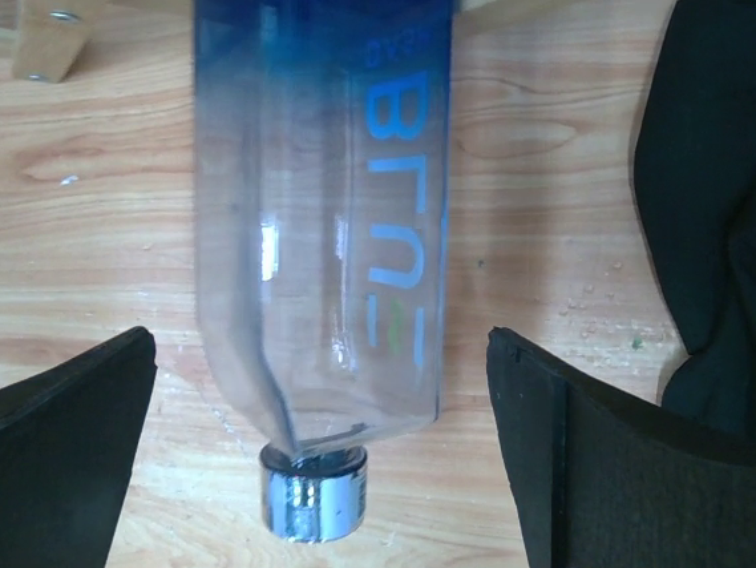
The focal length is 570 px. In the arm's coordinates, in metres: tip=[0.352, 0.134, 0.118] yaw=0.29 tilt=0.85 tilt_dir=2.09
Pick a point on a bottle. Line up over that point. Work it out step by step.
Bottle: pixel (322, 25)
Going straight down, the gripper lands at: (386, 303)
Offset right in the image ≈ 0.000 m
Offset up in the image ≈ 0.081 m
Image right, in the arm's axes = (cos(yaw), sin(yaw)) = (cos(0.29), sin(0.29)) = (0.958, 0.286)
Image up, in the arm's axes = (-sin(yaw), cos(yaw)) = (-0.286, 0.958)
Move = offset right · image right + offset up · image up = 0.000 · (0.958, 0.286) + 0.081 · (-0.286, 0.958) = (-0.023, 0.078) m
Target = tip + move = (0.352, 0.134) + (-0.023, 0.078) = (0.329, 0.212) m
Length of the move = √((-0.023)² + 0.078²) = 0.081 m
Lined up already (within 0.02 m)? 0.081 ≥ 0.02, so no
